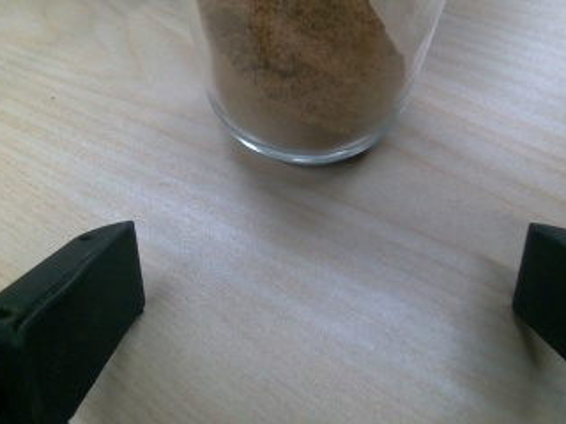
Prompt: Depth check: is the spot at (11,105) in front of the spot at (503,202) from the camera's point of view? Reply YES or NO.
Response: NO

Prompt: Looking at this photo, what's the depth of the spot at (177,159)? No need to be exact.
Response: I'd estimate 16 cm.

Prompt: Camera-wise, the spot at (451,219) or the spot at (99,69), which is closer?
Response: The spot at (451,219), by the look of it.

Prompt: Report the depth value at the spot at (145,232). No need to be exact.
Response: Maybe 14 cm.

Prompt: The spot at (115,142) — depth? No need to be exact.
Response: About 16 cm.

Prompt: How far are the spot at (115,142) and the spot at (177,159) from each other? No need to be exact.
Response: My estimate is 3 cm.

